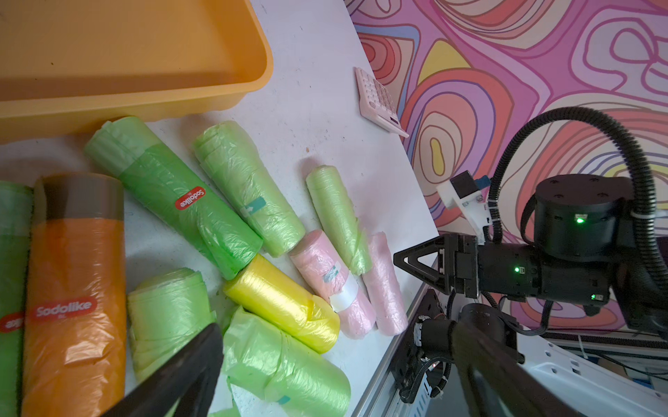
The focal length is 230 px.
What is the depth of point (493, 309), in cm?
36.4
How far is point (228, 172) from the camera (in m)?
0.222
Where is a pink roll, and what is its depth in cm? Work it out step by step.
Location: (381, 283)
Opposite edges: (367, 288), (397, 281)
Apparent span = √((397 - 367)² + (288 - 281)²) = 31 px
True span ≈ 4.8 cm
Depth = focal length × true span / apparent span = 230 × 4.8 / 31 = 35.6 cm
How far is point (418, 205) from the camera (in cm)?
56.5
